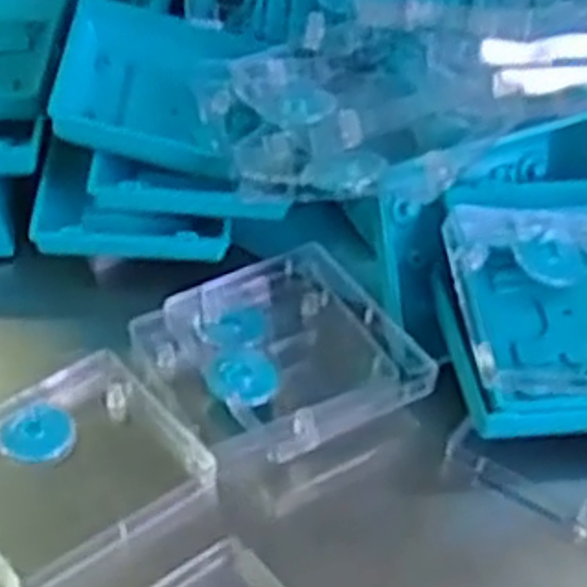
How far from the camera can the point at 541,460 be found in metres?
0.465

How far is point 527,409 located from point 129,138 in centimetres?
22.2

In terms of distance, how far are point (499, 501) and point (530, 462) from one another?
0.022 meters

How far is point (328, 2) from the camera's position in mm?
553

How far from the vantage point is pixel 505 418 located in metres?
0.442

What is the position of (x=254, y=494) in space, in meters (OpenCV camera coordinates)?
(-0.016, 0.086, 0.456)

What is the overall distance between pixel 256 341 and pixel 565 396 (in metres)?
0.140

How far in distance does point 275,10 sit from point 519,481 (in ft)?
0.885

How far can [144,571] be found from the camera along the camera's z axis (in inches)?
16.80

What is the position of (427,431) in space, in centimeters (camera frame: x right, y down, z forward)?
(5.9, 6.1, 47.7)

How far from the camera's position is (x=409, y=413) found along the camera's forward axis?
48.0 centimetres

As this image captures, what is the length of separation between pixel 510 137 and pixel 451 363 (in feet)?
0.322

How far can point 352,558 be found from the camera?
0.438 metres

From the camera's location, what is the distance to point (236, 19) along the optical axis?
57.1 centimetres

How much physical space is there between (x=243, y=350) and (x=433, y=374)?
89 millimetres

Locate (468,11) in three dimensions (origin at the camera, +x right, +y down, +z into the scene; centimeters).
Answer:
(8.8, -14.2, 58.1)

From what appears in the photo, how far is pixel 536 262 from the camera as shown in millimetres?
487

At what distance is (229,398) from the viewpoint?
0.465 metres
